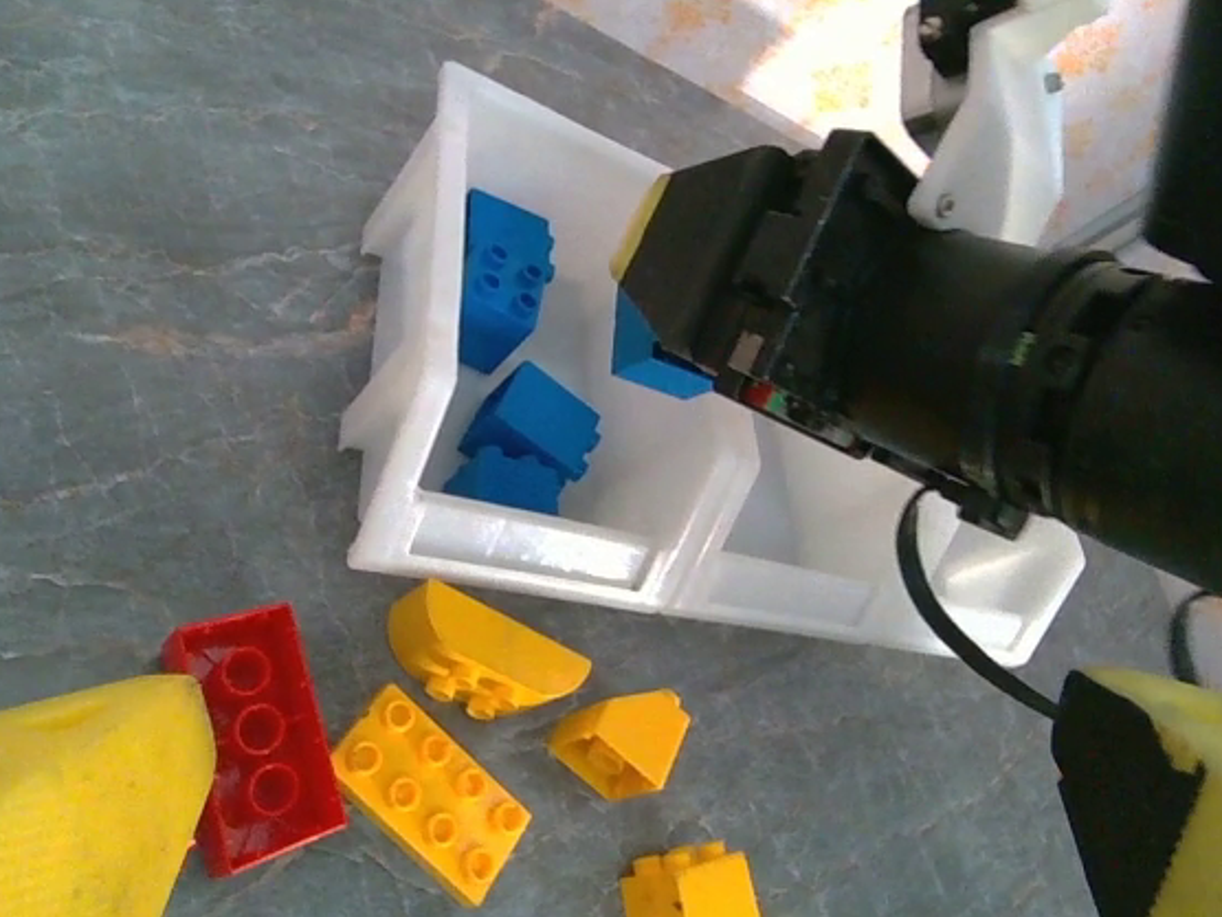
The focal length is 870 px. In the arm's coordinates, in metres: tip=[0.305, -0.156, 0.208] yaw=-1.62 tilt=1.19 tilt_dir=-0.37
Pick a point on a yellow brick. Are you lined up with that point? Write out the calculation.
Yellow brick: pixel (398, 766)
Going straight down, the gripper lands at: (168, 885)
Gap right in the image: about 0.054 m
Gap up in the image: about 0.034 m
Image right, in the arm's axes = (cos(yaw), sin(yaw)) = (cos(-1.62), sin(-1.62)) = (-0.049, -0.999)
Image up, in the arm's axes = (-sin(yaw), cos(yaw)) = (0.999, -0.049)
Move = gap right * image right + gap up * image up = 0.054 * (-0.049, -0.999) + 0.034 * (0.999, -0.049) = (0.031, -0.056) m
New position = tip + move = (0.305, -0.156) + (0.031, -0.056) = (0.336, -0.212) m
Distance to move = sqrt(0.031^2 + (-0.056)^2) = 0.064 m
Lined up (within 0.02 m)? 0.064 >= 0.02, so no
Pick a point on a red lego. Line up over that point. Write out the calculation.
Red lego: pixel (271, 801)
Going straight down, the gripper lands at: (168, 885)
Gap right in the image: about 0.016 m
Gap up in the image: about 0.019 m
Image right, in the arm's axes = (cos(yaw), sin(yaw)) = (cos(-1.62), sin(-1.62)) = (-0.049, -0.999)
Image up, in the arm's axes = (-sin(yaw), cos(yaw)) = (0.999, -0.049)
Move = gap right * image right + gap up * image up = 0.016 * (-0.049, -0.999) + 0.019 * (0.999, -0.049) = (0.018, -0.017) m
New position = tip + move = (0.305, -0.156) + (0.018, -0.017) = (0.323, -0.173) m
Distance to move = sqrt(0.018^2 + (-0.017)^2) = 0.025 m
Lined up already (within 0.02 m)? 0.025 >= 0.02, so no
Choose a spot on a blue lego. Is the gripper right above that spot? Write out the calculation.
Blue lego: pixel (535, 416)
Going straight down, the gripper lands at: (168, 885)
Gap right in the image: about 0.077 m
Gap up in the image: about 0.156 m
Image right, in the arm's axes = (cos(yaw), sin(yaw)) = (cos(-1.62), sin(-1.62)) = (-0.049, -0.999)
Image up, in the arm's axes = (-sin(yaw), cos(yaw)) = (0.999, -0.049)
Move = gap right * image right + gap up * image up = 0.077 * (-0.049, -0.999) + 0.156 * (0.999, -0.049) = (0.152, -0.085) m
New position = tip + move = (0.305, -0.156) + (0.152, -0.085) = (0.457, -0.241) m
Distance to move = sqrt(0.152^2 + (-0.085)^2) = 0.174 m
Lined up (within 0.02 m)? 0.174 >= 0.02, so no
